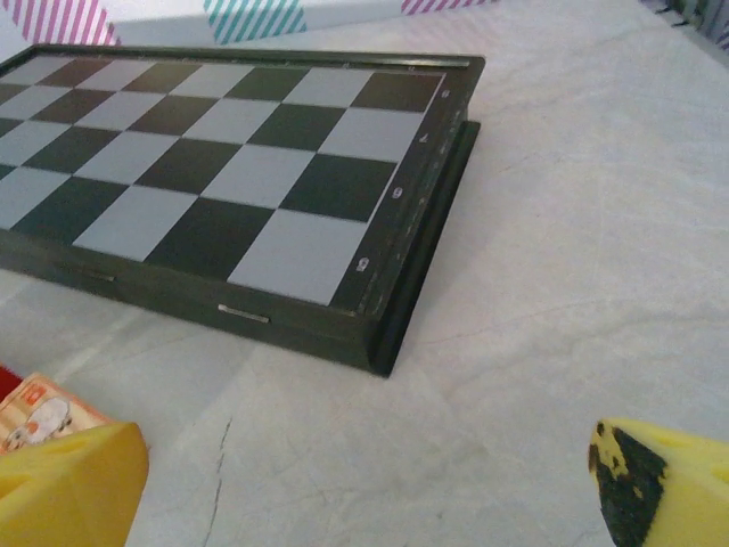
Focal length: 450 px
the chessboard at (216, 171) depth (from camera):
208 millimetres
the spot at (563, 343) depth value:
173 millimetres
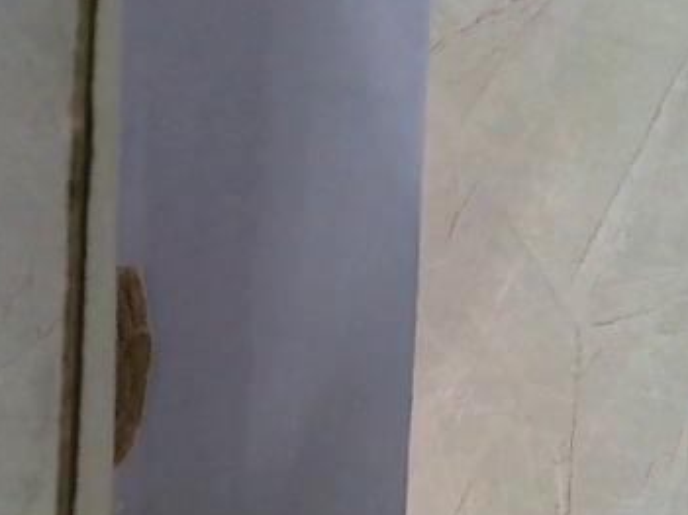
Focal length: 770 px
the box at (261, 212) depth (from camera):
64 millimetres
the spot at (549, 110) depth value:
222 millimetres
